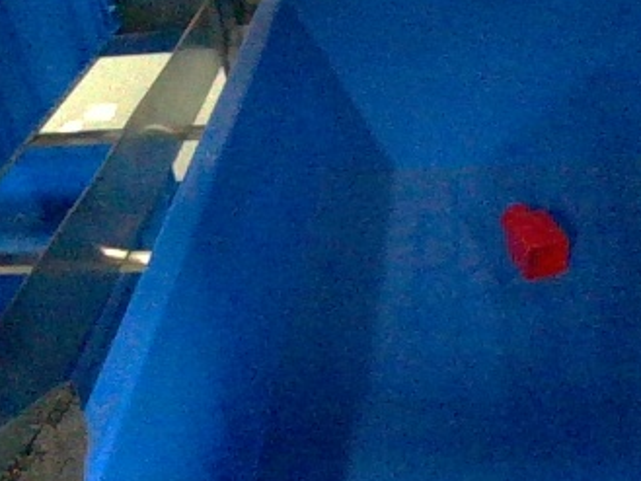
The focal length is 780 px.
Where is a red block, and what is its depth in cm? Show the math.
Pixel: (536, 242)
Opposite edges: (528, 205), (548, 278)
Size in the image = √((548 - 528)² + (278 - 205)²) = 76 px
Physical size ≈ 6.0 cm
Depth = focal length × physical size / size in the image = 780 × 6.0 / 76 = 61.6 cm
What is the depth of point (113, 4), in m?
1.051
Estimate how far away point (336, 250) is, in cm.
62.8
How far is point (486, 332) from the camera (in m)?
0.550
